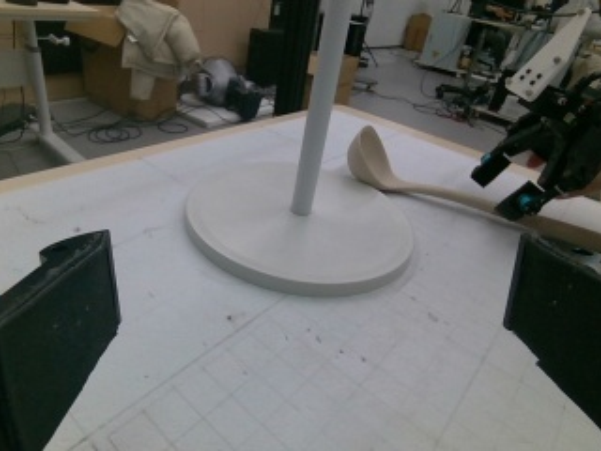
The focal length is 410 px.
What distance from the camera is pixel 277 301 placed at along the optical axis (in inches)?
11.20

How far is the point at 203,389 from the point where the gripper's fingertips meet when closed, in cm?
14.1

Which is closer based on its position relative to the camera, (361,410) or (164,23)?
(361,410)

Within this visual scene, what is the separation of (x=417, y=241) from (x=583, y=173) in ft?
0.51

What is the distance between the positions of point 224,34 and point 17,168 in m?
1.88

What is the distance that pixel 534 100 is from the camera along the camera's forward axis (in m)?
0.40

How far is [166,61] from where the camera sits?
1.98m

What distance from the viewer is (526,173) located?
610 millimetres

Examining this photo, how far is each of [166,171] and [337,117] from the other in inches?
14.16

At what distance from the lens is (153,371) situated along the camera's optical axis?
0.22 m

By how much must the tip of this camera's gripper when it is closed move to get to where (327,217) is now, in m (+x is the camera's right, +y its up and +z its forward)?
(0.022, 0.014, 0.261)

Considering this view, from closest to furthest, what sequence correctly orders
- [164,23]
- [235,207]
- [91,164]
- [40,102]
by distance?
[235,207] → [91,164] → [40,102] → [164,23]

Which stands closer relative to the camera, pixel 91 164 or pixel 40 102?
pixel 91 164

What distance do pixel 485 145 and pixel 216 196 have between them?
2878 millimetres

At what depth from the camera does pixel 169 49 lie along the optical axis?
196.3cm

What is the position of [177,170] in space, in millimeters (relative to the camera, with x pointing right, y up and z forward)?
(-133, 60, 430)

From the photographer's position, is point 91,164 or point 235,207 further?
point 91,164

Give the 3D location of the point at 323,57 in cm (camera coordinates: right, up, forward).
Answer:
(1.7, 12.4, 30.0)

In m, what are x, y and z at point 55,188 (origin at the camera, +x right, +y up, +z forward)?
(-0.227, 0.034, 0.358)

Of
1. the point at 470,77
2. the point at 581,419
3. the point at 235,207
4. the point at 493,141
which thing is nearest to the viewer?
the point at 581,419

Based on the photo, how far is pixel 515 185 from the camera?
55.7cm

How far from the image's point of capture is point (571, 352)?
0.08m

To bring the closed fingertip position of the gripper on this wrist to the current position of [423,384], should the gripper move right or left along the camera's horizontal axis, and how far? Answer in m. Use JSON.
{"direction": "right", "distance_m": 0.071}

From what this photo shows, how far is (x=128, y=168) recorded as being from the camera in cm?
41.5

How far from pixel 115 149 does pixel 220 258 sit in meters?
1.78

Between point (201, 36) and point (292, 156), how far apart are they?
8.609 feet

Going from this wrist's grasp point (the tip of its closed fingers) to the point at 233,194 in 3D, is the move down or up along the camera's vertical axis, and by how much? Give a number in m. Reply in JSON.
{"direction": "up", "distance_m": 0.035}
